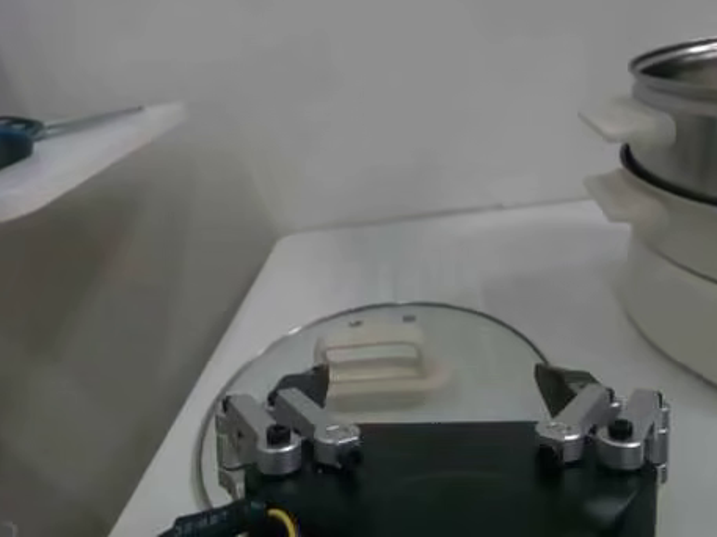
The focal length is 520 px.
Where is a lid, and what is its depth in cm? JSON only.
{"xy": [430, 363], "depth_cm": 39.4}
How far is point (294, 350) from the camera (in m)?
0.489
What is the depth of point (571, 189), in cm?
72.5
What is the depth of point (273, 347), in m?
0.501
